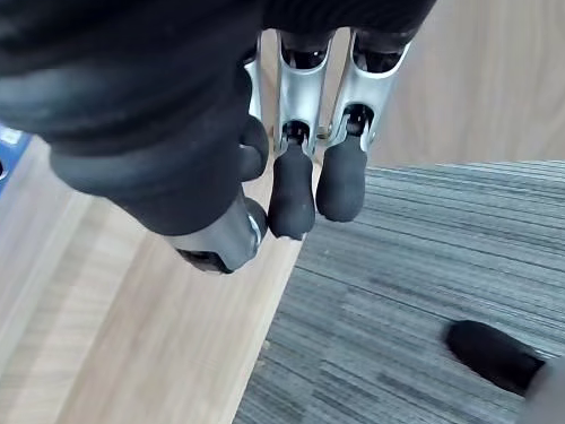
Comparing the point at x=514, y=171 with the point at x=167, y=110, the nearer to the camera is the point at x=167, y=110.
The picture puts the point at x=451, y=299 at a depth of 23 inches.
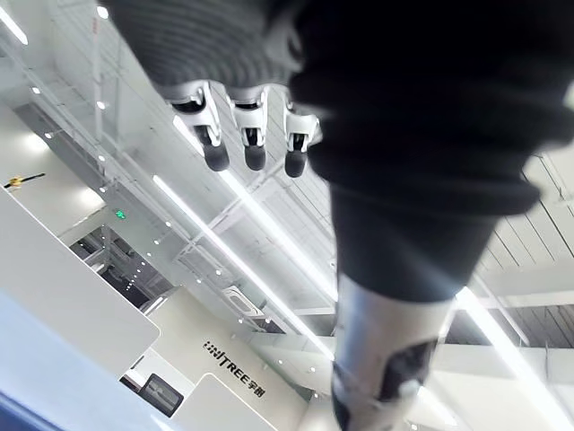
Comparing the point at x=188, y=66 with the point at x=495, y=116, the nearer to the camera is the point at x=495, y=116.
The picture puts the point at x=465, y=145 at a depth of 2 inches.
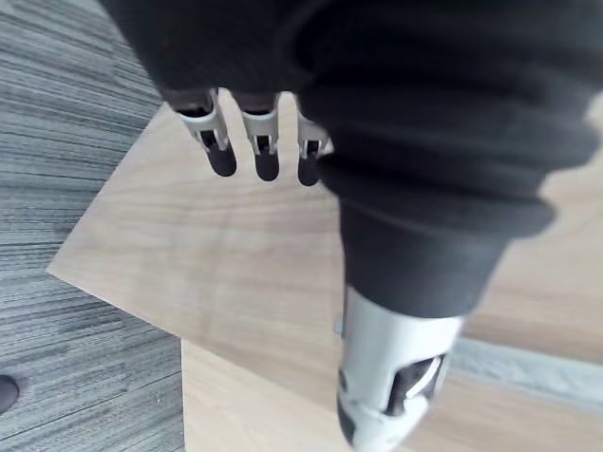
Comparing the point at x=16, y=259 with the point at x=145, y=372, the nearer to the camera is the point at x=16, y=259.
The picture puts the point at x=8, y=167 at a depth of 19 inches.
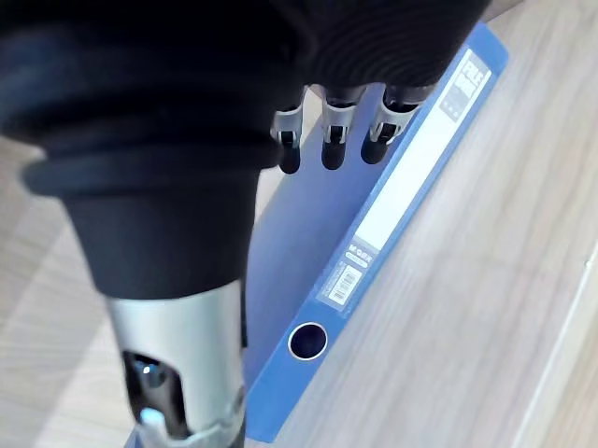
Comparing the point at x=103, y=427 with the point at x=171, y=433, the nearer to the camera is the point at x=171, y=433.
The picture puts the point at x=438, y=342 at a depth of 6 inches.
